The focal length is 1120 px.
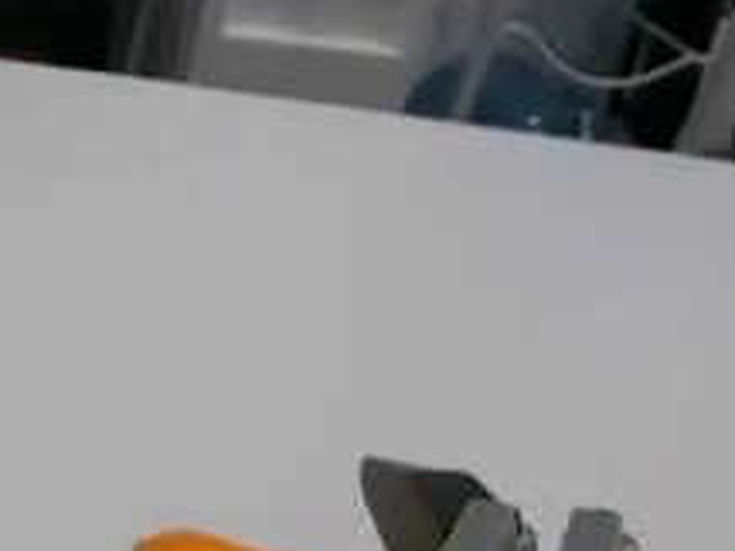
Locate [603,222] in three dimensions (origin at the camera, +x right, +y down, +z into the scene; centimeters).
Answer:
(8.7, -2.1, 45.9)

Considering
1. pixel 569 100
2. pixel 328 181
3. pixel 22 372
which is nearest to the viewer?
pixel 22 372

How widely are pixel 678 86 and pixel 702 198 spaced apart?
1.29 meters

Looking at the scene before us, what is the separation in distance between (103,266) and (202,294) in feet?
0.10

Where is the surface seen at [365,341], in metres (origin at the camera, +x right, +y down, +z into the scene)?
(-0.002, 0.020, 0.350)

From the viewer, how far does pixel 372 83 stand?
1.47 metres

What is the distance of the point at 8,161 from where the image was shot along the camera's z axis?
1.215 feet

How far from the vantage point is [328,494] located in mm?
293

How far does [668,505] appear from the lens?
334 millimetres

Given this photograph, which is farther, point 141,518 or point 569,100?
point 569,100

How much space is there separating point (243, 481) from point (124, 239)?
10.4cm

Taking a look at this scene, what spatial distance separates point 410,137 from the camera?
0.47 meters

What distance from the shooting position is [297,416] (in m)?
0.31

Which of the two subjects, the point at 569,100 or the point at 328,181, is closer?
the point at 328,181

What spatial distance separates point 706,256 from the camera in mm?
461

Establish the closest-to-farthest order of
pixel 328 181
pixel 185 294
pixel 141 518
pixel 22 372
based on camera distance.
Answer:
1. pixel 141 518
2. pixel 22 372
3. pixel 185 294
4. pixel 328 181

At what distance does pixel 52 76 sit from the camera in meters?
0.42

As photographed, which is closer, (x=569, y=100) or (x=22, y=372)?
(x=22, y=372)

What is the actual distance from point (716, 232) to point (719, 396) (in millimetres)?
114

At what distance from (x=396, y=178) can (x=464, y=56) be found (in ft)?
4.28

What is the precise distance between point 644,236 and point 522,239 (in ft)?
0.19

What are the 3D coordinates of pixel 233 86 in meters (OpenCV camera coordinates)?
(-0.172, -0.239, 1.411)

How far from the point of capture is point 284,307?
352mm
